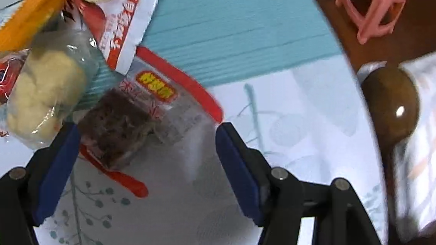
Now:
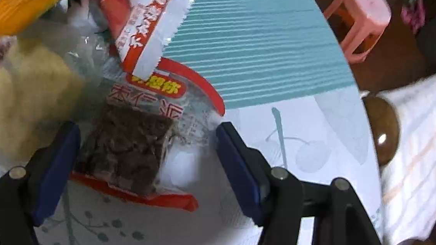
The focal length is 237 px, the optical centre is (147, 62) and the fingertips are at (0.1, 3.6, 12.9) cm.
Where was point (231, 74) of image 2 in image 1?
[205, 57]
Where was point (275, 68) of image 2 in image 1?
[249, 47]
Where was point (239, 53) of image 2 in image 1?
[213, 38]
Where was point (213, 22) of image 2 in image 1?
[188, 13]
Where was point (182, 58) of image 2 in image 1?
[161, 49]
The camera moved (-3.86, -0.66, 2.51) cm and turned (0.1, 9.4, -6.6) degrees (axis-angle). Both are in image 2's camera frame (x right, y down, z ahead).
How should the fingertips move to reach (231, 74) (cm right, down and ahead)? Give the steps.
In image 1: (205, 57)
Lens distortion: small
With the camera's turn undone = (205, 57) rotated by (-0.1, -9.4, 6.6) degrees = (165, 62)
Shift in x = 165 - 231 = -66 px
Pixels from centre = 165 - 147 = 18 px
Depth = (focal length * move right - pixels from centre * move ahead) / shift = (237 * (-3.86) - 18 * 2.51) / (-66) = (-914.82 - 45.18) / (-66) = -960 / (-66) = 14.5 cm
Right of the camera ≈ 5.4 cm
Down from the camera ≈ 0.7 cm
Offset = (right, down, depth) - fingertips = (5.4, 0.7, 14.5) - (0.1, 3.6, 12.9) = (5.3, -2.9, 1.6) cm
If I closed now, would that point be between the fingertips? no
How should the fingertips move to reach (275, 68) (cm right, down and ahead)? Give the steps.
In image 1: (249, 47)
Lens distortion: too large to triangulate
Estimated depth ≈ 13.8 cm
Right of the camera ≈ 8.4 cm
Down from the camera ≈ 0.4 cm
Offset = (right, down, depth) - fingertips = (8.4, 0.4, 13.8) - (0.1, 3.6, 12.9) = (8.3, -3.2, 0.9) cm
If I closed now, would that point be between the fingertips? no
